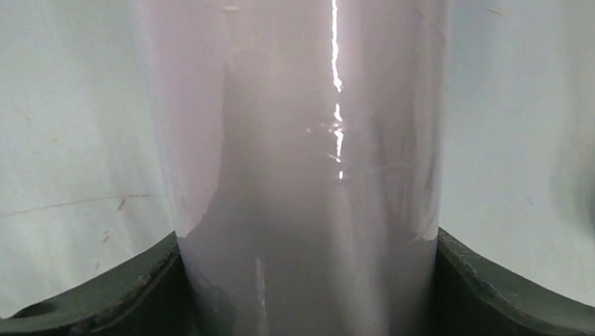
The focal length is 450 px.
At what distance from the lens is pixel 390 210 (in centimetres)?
8.5

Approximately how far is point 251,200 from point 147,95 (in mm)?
113

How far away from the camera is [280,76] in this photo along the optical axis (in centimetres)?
7.3

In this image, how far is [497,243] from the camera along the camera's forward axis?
6.64 inches

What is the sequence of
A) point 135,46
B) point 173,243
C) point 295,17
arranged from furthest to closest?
1. point 135,46
2. point 173,243
3. point 295,17

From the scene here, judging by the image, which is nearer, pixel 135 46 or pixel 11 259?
pixel 135 46

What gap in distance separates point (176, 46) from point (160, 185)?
11.7 cm

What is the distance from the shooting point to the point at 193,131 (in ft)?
0.27

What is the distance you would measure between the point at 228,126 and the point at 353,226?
1.13 inches

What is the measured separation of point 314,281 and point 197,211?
0.03 metres

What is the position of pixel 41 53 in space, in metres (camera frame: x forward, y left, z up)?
(0.180, 0.100, 0.045)

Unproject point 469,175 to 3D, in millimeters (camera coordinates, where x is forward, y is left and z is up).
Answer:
(163, -65, -3)

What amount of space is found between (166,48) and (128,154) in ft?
0.38

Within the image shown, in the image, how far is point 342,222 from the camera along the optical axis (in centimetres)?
8.1

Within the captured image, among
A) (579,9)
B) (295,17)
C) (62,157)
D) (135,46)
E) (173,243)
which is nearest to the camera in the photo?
(295,17)

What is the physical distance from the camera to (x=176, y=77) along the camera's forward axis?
82 mm

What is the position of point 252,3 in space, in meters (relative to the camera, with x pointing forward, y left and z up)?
(0.070, 0.007, 0.026)

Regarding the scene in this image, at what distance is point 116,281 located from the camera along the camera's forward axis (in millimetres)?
93

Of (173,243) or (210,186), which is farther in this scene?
(173,243)

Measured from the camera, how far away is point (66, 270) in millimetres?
210

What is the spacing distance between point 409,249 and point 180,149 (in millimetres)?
51

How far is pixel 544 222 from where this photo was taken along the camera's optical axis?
0.16 m

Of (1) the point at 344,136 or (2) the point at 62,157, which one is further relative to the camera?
(2) the point at 62,157
